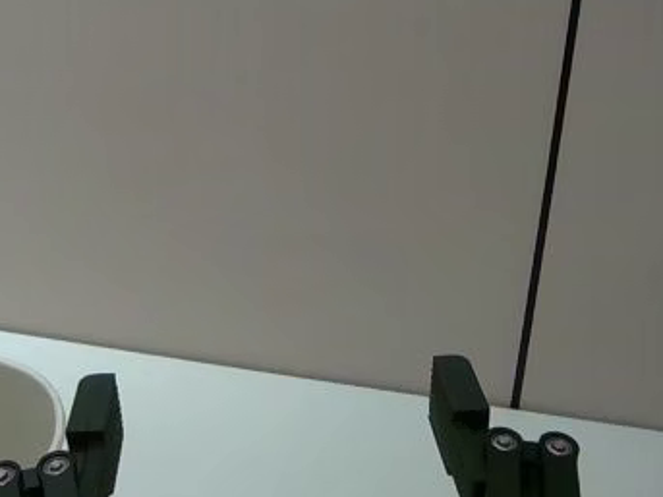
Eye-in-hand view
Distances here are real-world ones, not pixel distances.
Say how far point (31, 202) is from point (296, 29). about 18.9 cm
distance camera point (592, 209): about 37.0 cm
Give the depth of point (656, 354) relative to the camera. about 39.9 cm
